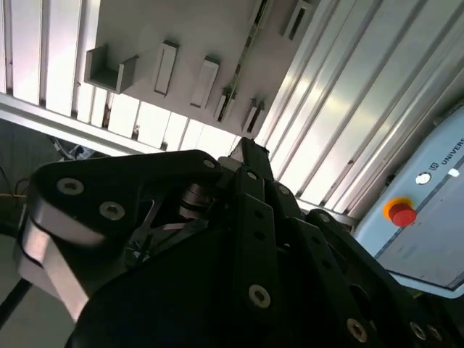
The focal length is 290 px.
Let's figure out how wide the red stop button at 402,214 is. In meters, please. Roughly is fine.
0.03
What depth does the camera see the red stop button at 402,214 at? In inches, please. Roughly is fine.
14
